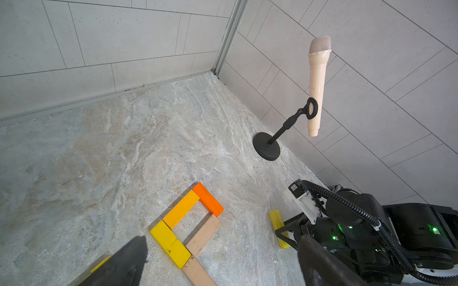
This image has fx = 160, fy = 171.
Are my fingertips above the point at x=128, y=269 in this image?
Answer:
Yes.
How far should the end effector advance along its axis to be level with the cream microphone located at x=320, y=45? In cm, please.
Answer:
Around 36.8 cm.
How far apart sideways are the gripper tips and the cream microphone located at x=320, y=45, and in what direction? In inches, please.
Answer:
8.9 in to the right.
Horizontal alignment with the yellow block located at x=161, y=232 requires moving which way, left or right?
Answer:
Left.
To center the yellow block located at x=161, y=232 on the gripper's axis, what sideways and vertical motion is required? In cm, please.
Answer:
12.0 cm to the left / 19.1 cm down.
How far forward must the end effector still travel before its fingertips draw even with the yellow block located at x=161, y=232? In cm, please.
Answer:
Around 15.1 cm.
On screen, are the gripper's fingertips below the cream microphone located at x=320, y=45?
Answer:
Yes.
